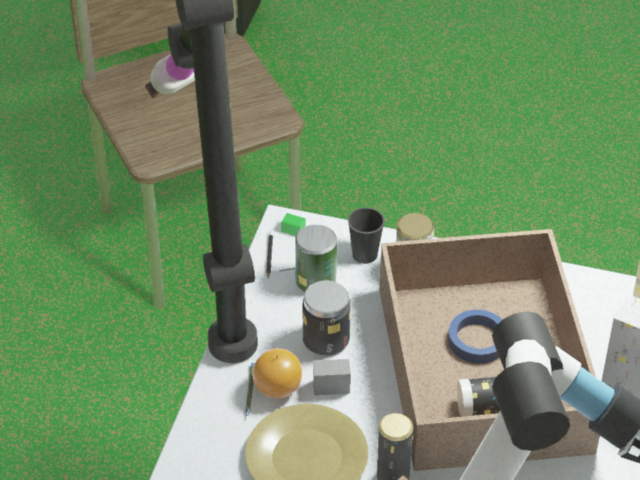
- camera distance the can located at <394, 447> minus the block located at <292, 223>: -46 cm
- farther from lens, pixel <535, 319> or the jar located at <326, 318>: The jar located at <326, 318>
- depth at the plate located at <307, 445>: 266 cm
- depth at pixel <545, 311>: 287 cm
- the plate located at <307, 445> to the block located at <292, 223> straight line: 49 cm
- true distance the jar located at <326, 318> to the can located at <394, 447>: 30 cm
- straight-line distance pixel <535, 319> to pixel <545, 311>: 55 cm
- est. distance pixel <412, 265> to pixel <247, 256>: 35 cm
